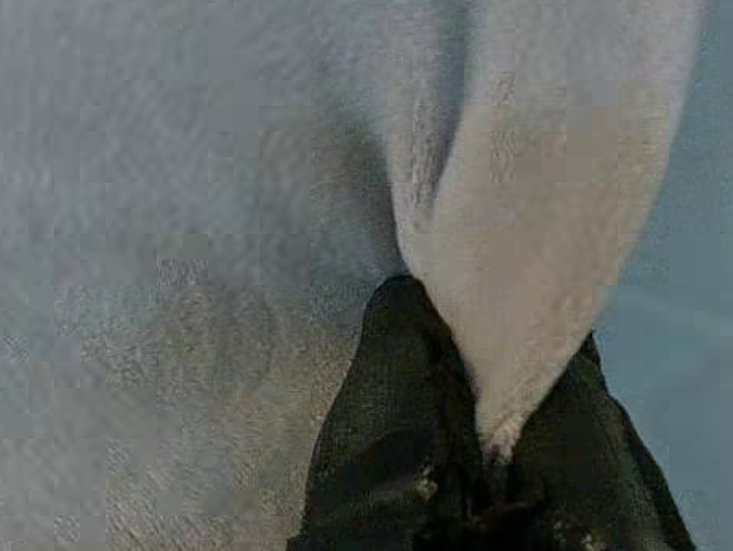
| the point at (356, 316) depth (from camera) (meters) | 0.09 |
| the point at (485, 497) z-depth (meters) | 0.06 |
| the point at (508, 80) ↔ the point at (285, 476) distance (meters) | 0.06 |
| distance from camera to the point at (285, 476) (meters) | 0.09 |
| 3D dist the point at (356, 316) to the point at (136, 372) (meters) | 0.03 |
| sensor-to-point at (136, 372) distance (meters) | 0.09 |
| measured depth of the point at (359, 385) (meters) | 0.07 |
| camera depth of the point at (508, 80) (meters) | 0.07 |
